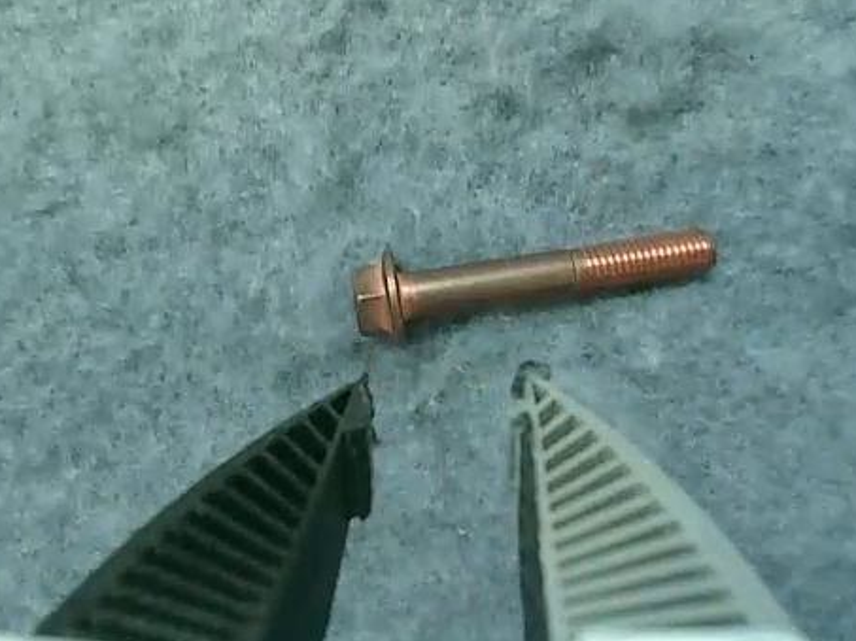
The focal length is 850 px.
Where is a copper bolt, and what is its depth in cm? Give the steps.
Location: (530, 277)
Opposite edges: (354, 303), (704, 231)
Span in the image = sqrt((704 - 354)^2 + (303 - 231)^2) = 357 px
Actual span ≈ 7.4 cm
Depth = focal length * actual span / span in the image = 850 * 7.4 / 357 = 17.6 cm
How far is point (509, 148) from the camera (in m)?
0.180
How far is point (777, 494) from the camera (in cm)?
18.7
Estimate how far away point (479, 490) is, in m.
0.189
